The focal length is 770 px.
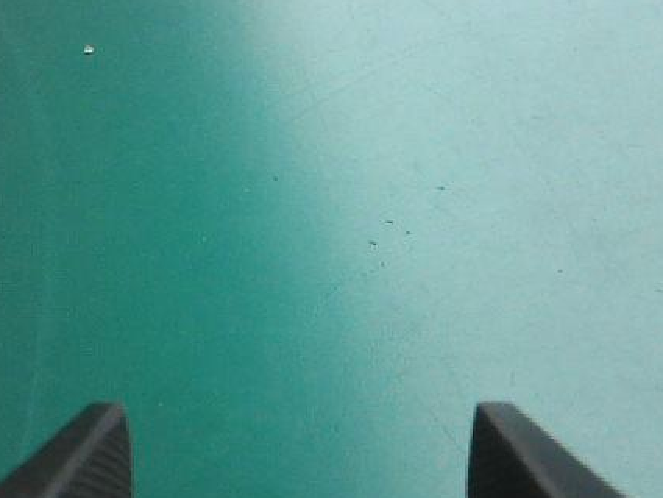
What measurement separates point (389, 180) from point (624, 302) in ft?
0.401

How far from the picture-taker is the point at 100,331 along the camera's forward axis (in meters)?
0.366

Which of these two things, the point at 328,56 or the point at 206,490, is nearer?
the point at 206,490

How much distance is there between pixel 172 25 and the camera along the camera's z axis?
48.0cm

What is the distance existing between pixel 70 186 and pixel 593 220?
271mm

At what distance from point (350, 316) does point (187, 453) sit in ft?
0.302

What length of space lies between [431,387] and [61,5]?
36.8 centimetres

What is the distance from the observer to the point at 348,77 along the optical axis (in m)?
0.425

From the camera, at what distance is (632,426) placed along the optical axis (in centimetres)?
29.8

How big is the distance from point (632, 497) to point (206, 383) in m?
0.176

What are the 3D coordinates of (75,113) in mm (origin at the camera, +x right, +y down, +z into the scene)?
(-152, -81, 454)

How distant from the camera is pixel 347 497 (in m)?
0.304

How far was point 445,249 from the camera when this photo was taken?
0.355 metres

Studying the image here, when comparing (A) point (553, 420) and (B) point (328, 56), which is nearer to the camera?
(A) point (553, 420)

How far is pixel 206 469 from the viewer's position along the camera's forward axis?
32.0 centimetres

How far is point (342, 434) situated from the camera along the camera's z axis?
0.318 meters

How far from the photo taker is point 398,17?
0.443 metres

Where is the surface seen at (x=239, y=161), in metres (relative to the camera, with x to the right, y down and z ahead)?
(-0.049, -0.047, 0.408)

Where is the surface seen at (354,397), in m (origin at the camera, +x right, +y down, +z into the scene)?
(0.010, 0.063, 0.325)

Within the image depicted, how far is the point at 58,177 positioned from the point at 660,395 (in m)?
0.320

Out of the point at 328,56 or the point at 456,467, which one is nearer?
the point at 456,467
